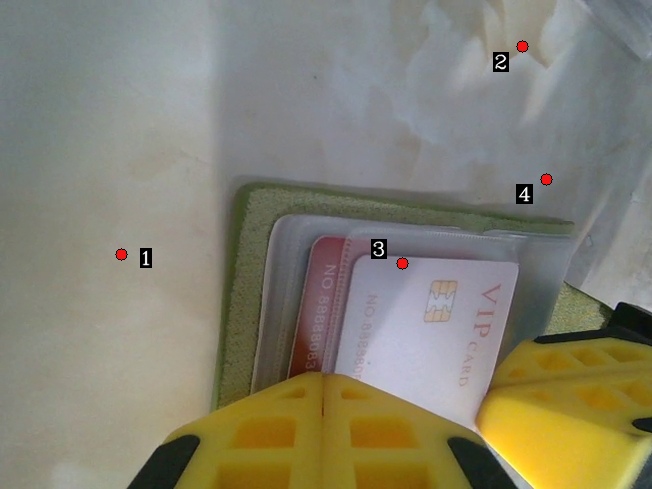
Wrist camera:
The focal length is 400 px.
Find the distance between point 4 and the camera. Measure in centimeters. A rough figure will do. 15 cm.
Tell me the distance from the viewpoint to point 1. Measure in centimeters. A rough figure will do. 7 cm.
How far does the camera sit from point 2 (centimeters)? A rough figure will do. 12 cm.
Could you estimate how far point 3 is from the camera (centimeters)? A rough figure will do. 10 cm.
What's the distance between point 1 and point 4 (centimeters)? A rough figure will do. 15 cm.
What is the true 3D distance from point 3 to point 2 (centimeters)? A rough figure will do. 8 cm.
